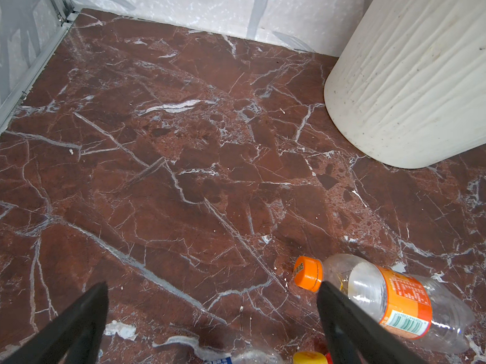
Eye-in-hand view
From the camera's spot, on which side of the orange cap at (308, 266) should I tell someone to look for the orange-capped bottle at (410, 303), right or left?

Right.

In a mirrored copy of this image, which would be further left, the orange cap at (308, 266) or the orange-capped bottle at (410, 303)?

The orange-capped bottle.

